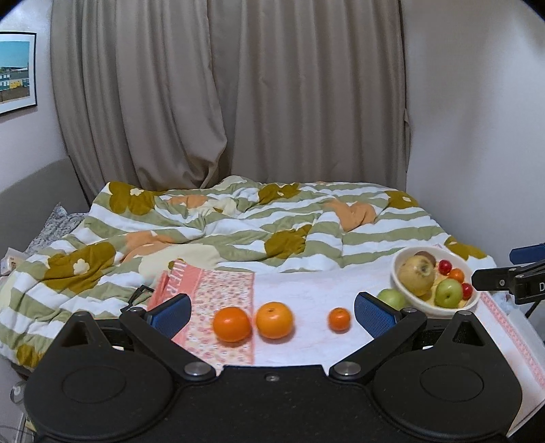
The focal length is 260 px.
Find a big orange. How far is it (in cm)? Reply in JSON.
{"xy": [273, 317], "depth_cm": 35.5}
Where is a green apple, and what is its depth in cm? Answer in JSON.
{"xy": [449, 292], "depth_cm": 35.2}
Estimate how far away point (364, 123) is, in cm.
139.3
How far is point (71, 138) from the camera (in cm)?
113.1
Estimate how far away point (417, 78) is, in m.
1.045
